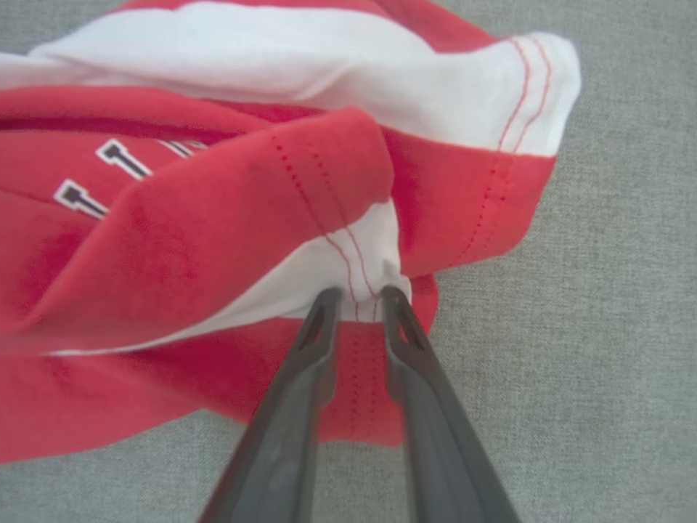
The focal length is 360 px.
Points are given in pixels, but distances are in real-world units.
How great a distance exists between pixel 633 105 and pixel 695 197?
0.135 ft

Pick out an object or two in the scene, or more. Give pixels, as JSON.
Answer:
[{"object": "garment", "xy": [198, 239]}]

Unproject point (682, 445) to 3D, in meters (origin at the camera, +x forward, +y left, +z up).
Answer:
(0.113, -0.123, -0.067)

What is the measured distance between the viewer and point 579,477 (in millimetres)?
113

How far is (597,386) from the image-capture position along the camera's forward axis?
0.115 m

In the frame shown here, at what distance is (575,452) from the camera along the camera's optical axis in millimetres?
114

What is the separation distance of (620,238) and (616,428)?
0.224 ft

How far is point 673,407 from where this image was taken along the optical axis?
11.3 cm

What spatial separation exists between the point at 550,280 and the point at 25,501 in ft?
0.664

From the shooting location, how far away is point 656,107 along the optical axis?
12.4 centimetres

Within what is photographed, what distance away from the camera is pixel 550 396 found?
0.115m

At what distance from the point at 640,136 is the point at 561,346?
0.082 m

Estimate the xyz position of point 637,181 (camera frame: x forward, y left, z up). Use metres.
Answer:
(0.121, -0.104, 0.029)

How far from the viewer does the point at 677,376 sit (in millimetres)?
114

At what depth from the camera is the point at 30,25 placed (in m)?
0.130
